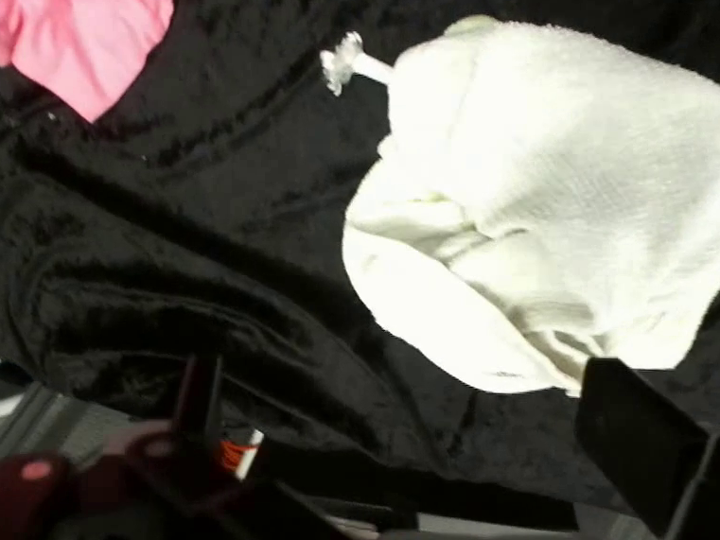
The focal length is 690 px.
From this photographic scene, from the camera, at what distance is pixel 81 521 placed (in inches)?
4.05

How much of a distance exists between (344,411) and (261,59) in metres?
0.259

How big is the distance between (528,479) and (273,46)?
1.175 ft

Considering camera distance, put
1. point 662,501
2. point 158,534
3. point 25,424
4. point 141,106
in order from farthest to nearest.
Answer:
point 25,424
point 141,106
point 662,501
point 158,534

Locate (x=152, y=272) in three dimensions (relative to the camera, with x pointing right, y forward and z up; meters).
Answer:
(-0.155, 0.505, -0.002)

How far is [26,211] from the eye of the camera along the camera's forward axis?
20.11 inches

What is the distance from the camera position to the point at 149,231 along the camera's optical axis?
0.492 m

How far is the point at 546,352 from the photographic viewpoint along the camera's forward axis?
45.2 centimetres

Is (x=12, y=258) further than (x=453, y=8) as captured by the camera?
Yes

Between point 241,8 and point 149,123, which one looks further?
point 149,123

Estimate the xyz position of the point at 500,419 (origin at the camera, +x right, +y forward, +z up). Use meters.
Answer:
(0.099, 0.513, -0.108)

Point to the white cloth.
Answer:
(572, 150)

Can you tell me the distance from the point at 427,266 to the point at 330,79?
13.2cm

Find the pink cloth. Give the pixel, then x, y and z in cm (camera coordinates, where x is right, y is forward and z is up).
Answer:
(71, 18), at (-18.8, 43.7, 16.5)

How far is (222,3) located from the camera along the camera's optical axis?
17.44 inches

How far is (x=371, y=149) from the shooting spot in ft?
1.501

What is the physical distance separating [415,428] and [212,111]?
272 mm

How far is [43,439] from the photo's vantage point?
52.04 inches

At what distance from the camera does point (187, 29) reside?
451mm
